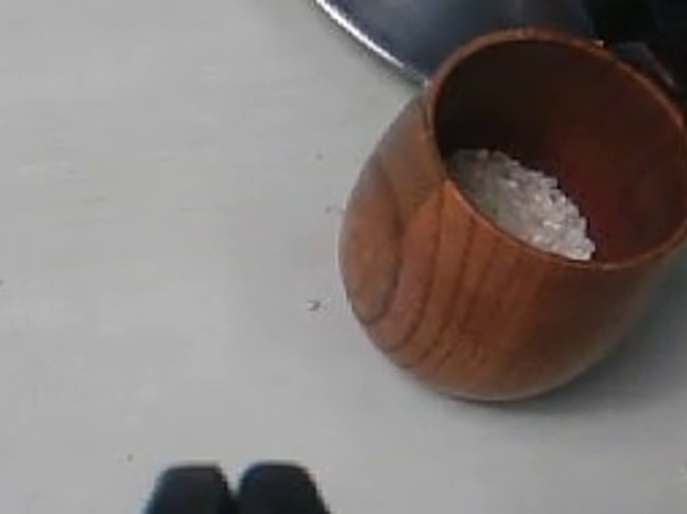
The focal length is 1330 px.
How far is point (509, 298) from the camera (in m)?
0.293
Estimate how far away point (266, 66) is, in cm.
39.9
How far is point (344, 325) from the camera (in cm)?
35.6
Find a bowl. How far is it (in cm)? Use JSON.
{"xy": [488, 315], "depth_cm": 29.9}
